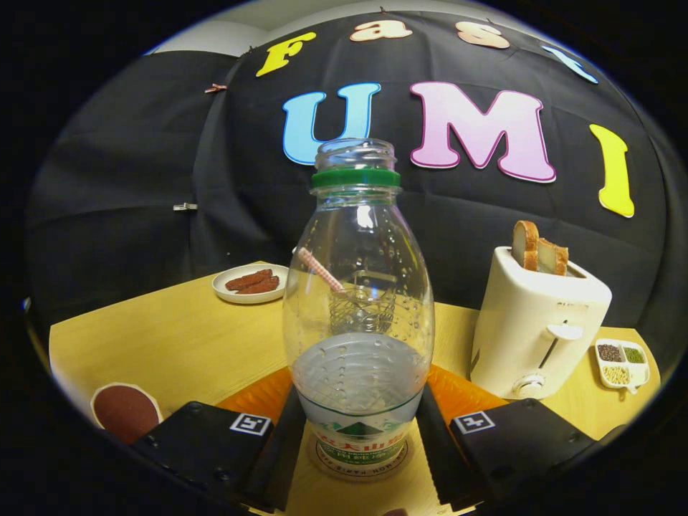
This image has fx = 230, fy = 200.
Q1. When you look at this photo, can you tell me which of the two, the pink striped straw at column 319, row 270 or the white toaster at column 536, row 323, is positioned farther away from the camera that took it?
A1. The white toaster, it's more distant.

Q2. Would you say the white plate at column 250, row 282 is behind the orange mat at column 256, row 398, depth-wise, from the camera's view? True or false?
A2. true

Q3. Which sits closer to the camera, the spot at column 319, row 426 or the spot at column 196, row 297, in this frame?
A3. The nearer one is the spot at column 319, row 426.

Q4. Distance of the spot at column 319, row 426 relative to the pink striped straw at column 319, row 270?
A4. approx 88 mm

Q5. How far is the spot at column 443, row 357 from me, looking through this camera?
A5. Roughly 277 mm from the viewpoint.

Q6. Need depth of the spot at column 469, row 247 from the camera.
A6. The depth is 466 mm.

Q7. How far off is the spot at column 209, row 189 from whoever took this picture?
A7. The camera is 866 mm from the spot at column 209, row 189.

